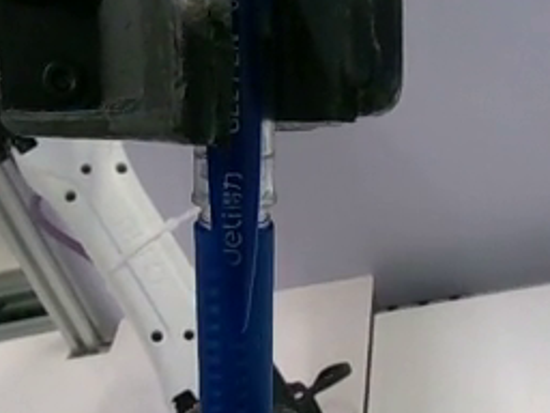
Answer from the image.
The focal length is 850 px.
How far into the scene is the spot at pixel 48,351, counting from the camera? 34.9 inches
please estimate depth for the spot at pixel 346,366 26.0 inches
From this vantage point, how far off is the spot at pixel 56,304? 33.3 inches
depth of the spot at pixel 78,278 33.3 inches
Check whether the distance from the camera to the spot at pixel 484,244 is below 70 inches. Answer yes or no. yes
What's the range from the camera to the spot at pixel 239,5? 3.9 inches
